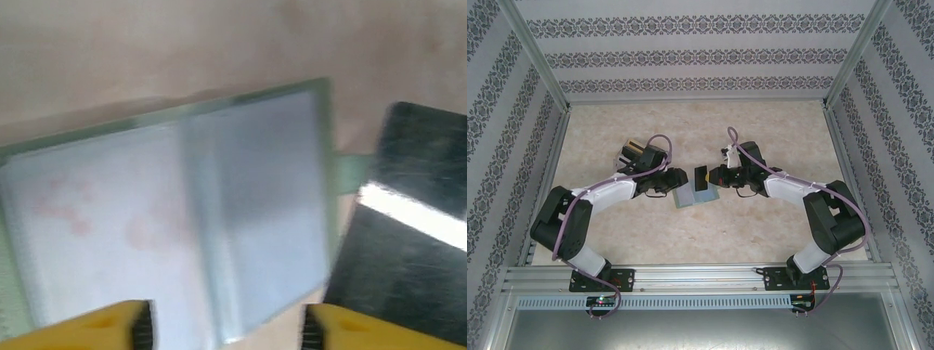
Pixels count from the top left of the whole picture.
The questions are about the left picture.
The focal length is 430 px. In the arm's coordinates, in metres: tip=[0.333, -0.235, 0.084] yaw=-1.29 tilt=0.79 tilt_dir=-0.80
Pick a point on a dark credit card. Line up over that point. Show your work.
Dark credit card: at (448, 218)
Going straight down, the gripper lands at: (98, 251)
Offset right in the image ≈ 0.063 m
Offset up in the image ≈ 0.017 m
Image right, in the arm's axes = (cos(yaw), sin(yaw)) = (cos(-1.29), sin(-1.29)) = (0.277, -0.961)
Image up, in the arm's axes = (-sin(yaw), cos(yaw)) = (0.961, 0.277)
Move = offset right · image right + offset up · image up = 0.063 · (0.277, -0.961) + 0.017 · (0.961, 0.277) = (0.034, -0.056) m
Target = tip + move = (0.333, -0.235) + (0.034, -0.056) = (0.367, -0.291) m
Distance to move = √(0.034² + (-0.056)²) = 0.066 m
Lined up before the move (within 0.02 m)? 0.066 ≥ 0.02, so no
